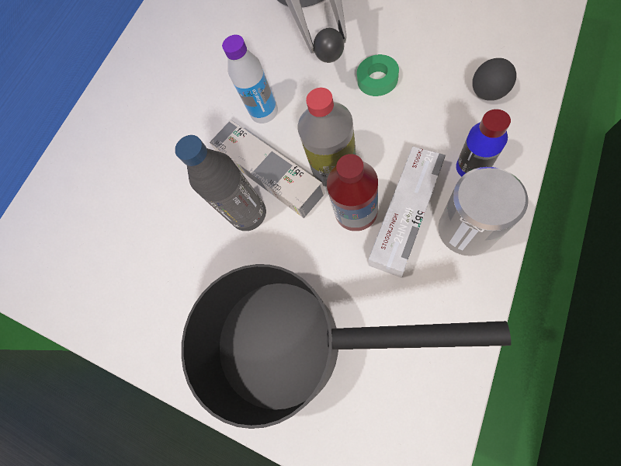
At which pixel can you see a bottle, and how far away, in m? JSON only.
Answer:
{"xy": [353, 193], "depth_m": 0.408}

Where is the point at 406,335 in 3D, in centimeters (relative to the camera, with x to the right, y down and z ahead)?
(9.4, 10.0, 34.6)

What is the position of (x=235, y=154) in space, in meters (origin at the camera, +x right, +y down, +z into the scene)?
(-0.113, -0.119, 0.536)

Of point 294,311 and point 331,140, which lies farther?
point 294,311

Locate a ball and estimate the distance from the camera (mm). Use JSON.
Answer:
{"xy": [494, 79], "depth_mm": 487}

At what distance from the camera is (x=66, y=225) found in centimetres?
59.5

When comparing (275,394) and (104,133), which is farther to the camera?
(104,133)

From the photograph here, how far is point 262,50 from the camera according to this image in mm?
645

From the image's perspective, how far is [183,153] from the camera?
0.368 meters

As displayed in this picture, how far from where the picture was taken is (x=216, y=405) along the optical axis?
1.272ft

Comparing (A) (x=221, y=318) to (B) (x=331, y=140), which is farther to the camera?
(A) (x=221, y=318)

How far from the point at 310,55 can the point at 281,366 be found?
0.513m

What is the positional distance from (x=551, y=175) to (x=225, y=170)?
1.104 m

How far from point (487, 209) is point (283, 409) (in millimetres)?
331

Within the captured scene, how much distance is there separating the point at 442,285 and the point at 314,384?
8.15 inches

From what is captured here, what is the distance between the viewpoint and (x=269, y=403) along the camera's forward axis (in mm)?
446

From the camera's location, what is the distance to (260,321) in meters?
0.481

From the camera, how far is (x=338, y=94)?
58.5 cm

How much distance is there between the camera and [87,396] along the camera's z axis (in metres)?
0.669
